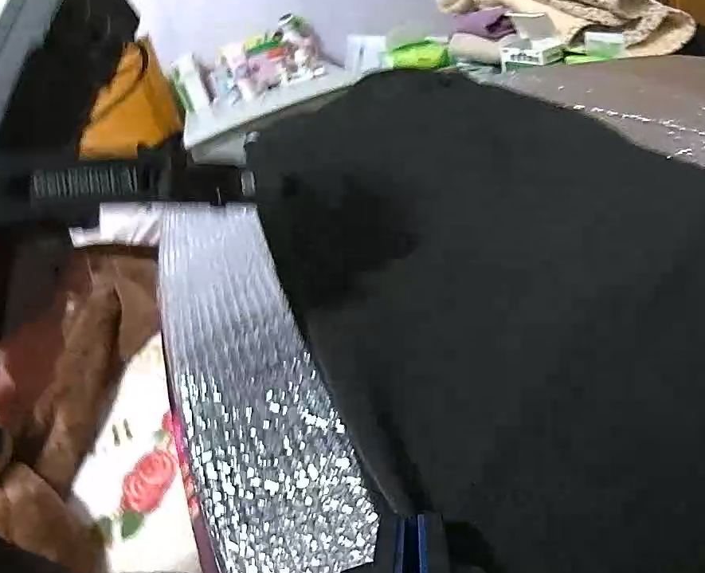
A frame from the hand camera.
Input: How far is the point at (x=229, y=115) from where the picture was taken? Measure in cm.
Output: Around 109.8 cm
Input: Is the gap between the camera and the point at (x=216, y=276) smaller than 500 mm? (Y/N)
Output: Y
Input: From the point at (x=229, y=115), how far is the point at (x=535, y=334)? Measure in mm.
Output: Around 1100 mm
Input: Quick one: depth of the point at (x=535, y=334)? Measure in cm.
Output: Around 14.5 cm
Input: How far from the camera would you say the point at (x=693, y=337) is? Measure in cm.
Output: Around 12.9 cm
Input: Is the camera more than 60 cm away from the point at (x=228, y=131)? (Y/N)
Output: Y
